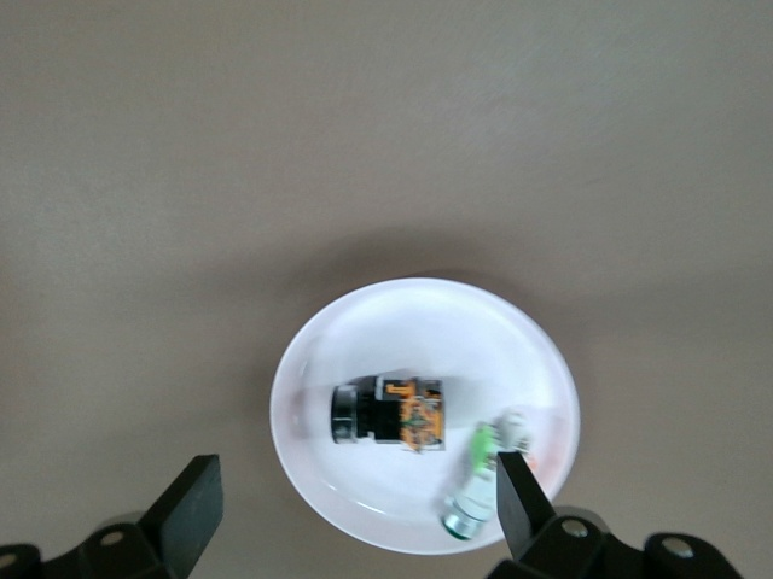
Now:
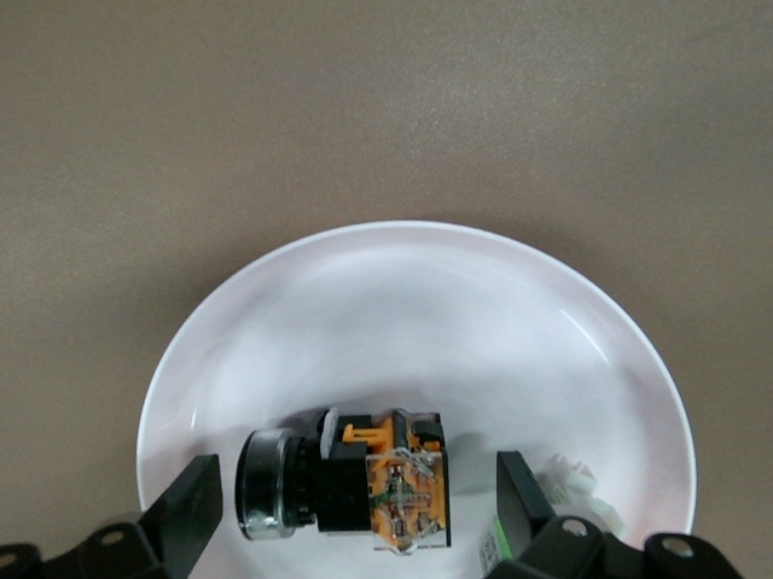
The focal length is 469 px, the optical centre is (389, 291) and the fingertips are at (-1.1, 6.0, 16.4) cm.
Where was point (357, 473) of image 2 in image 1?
[394, 408]
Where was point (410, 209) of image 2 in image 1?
[428, 265]
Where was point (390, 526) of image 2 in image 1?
[412, 438]
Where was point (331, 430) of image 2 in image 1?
[380, 386]
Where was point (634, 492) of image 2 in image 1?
[546, 426]
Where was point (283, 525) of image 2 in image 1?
[355, 436]
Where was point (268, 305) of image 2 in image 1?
[345, 318]
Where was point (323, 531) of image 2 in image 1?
[376, 440]
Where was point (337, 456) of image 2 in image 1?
[384, 399]
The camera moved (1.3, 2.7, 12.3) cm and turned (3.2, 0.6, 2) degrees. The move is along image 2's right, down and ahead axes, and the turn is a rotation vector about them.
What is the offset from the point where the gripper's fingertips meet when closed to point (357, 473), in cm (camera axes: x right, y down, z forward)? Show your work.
In image 1: (394, 408)
Lens distortion: small
Without the rotation = (394, 408) rotated by (-3.2, -0.6, -2) degrees = (394, 436)
Disparity in x = 394 - 357 = 37 px
Pixels from centre = 394 - 389 = 5 px
Depth = (focal length × move right - pixels from centre × move ahead) / disparity = (469 × 1.3 - 5 × 12.3) / 37 = (609.7 - 61.5) / 37 = 548.2 / 37 = 14.8 cm
Right of the camera = (x - centre x) × depth / focal length = (357 - 389) × 14.8 / 469 = -1.0 cm
Down from the camera = (y - centre y) × depth / focal length = (473 - 291) × 14.8 / 469 = 5.7 cm
Offset = (right, down, depth) - fingertips = (-1.0, 5.7, 14.8) - (-1.1, 6.0, 16.4) = (0.1, -0.3, -1.6) cm
Would closing now pinch that exact spot? yes
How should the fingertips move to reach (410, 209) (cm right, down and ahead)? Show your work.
In image 1: (428, 265)
Lens distortion: small
Without the rotation = (428, 265) rotated by (-3.2, -0.6, -2) degrees = (423, 290)
Disparity in y = 290 - 209 = 81 px
Pixels from centre = 290 - 291 = -1 px
Depth = (focal length × move down - pixels from centre × move ahead) / disparity = (469 × 2.7 - (-1) × 12.3) / 81 = (1266.3 - (-12.3)) / 81 = 1278.6 / 81 = 15.8 cm
Right of the camera = (x - centre x) × depth / focal length = (410 - 389) × 15.8 / 469 = 0.7 cm
Down from the camera = (y - centre y) × depth / focal length = (209 - 291) × 15.8 / 469 = -2.8 cm
Offset = (right, down, depth) - fingertips = (0.7, -2.8, 15.8) - (-1.1, 6.0, 16.4) = (1.8, -8.8, -0.6) cm
Would closing now pinch that exact spot? no
